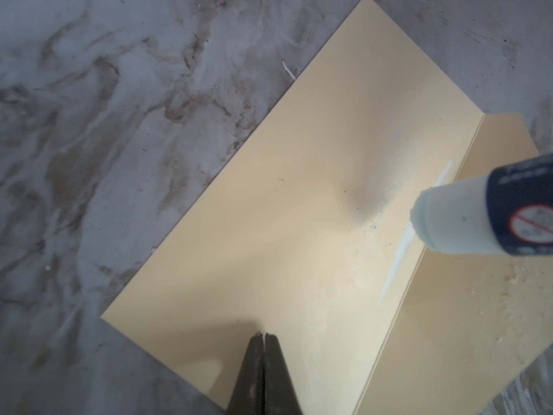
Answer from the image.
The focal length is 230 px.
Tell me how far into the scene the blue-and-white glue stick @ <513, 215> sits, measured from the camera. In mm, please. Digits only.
62

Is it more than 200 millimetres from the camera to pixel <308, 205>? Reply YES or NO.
NO.

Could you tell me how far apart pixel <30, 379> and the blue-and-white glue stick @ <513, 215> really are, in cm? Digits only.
15.5

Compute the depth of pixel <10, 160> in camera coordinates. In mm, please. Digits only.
85

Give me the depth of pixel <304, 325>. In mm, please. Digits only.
103

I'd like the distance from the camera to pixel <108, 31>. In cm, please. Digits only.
10.7

